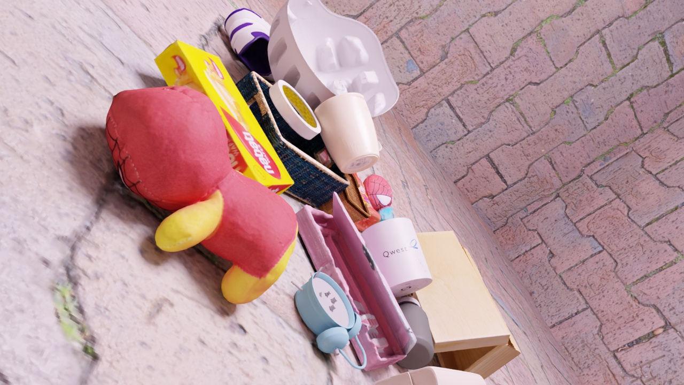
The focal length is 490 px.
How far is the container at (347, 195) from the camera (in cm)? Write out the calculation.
Endpoints: (354, 175), (327, 213)
Real span ≈ 7.8 cm
Apparent span = √((354 - 327)² + (213 - 175)²) = 47 px
Depth = focal length · real span / apparent span = 490 · 7.8 / 47 = 81.3 cm
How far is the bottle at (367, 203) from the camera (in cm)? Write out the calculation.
Endpoints: (352, 174), (378, 222)
Real span ≈ 10.4 cm
Apparent span = √((378 - 352)² + (222 - 174)²) = 55 px
Depth = focal length · real span / apparent span = 490 · 10.4 / 55 = 92.7 cm
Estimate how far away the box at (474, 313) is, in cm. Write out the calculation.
Endpoints: (417, 234), (490, 375)
Real span ≈ 27.7 cm
Apparent span = √((490 - 417)² + (375 - 234)²) = 159 px
Depth = focal length · real span / apparent span = 490 · 27.7 / 159 = 85.4 cm
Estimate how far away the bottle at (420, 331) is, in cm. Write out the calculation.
Endpoints: (412, 297), (412, 369)
Real span ≈ 10.5 cm
Apparent span = 369 - 297 = 72 px
Depth = focal length · real span / apparent span = 490 · 10.5 / 72 = 71.5 cm
